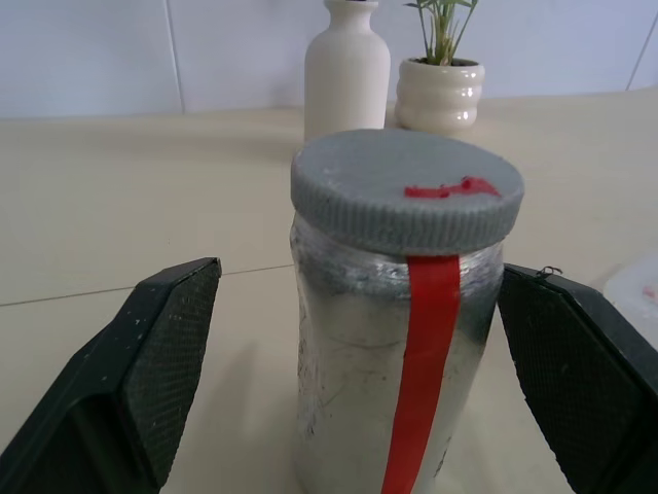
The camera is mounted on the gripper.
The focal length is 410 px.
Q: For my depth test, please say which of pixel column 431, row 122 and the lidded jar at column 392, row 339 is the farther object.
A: pixel column 431, row 122
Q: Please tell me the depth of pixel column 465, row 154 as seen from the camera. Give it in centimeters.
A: 9.0 cm
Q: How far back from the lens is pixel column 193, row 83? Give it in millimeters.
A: 557 mm
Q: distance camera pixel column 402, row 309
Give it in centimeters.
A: 7.2 cm
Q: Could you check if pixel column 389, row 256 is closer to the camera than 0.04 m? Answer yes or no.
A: no
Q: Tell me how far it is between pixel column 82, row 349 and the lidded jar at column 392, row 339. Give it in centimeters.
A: 5.2 cm
